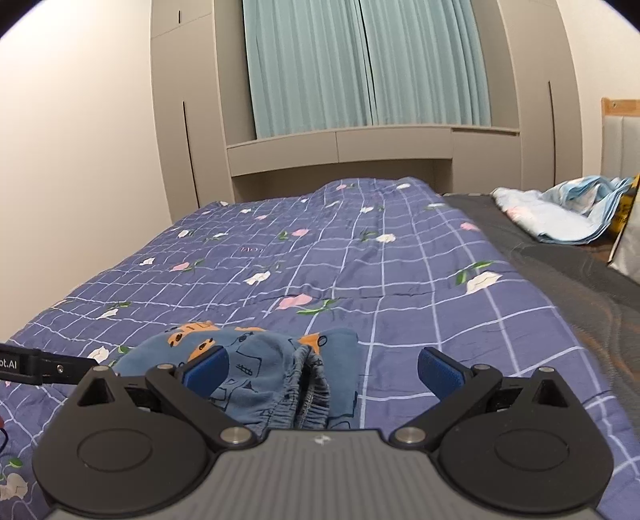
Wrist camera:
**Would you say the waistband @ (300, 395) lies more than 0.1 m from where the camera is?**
yes

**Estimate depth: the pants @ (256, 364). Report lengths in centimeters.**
approx. 21.0 cm

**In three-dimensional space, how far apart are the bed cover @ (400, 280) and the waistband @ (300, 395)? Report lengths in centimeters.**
approx. 26.3 cm

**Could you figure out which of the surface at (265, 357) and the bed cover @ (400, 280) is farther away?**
the bed cover @ (400, 280)

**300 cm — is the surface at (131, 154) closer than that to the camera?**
yes

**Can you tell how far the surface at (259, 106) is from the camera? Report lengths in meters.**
approx. 1.966 m

